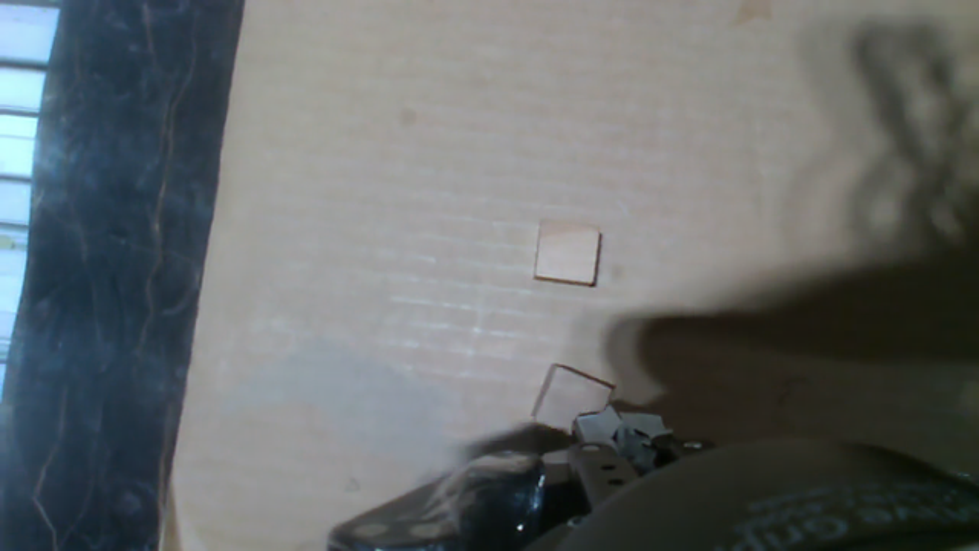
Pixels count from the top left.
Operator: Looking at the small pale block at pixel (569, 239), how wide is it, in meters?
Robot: That'd be about 0.021 meters.
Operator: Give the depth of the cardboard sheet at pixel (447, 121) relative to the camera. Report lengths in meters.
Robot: About 0.256 meters.
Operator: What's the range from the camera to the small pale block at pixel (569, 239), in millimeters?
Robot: It's roughly 234 millimeters from the lens.
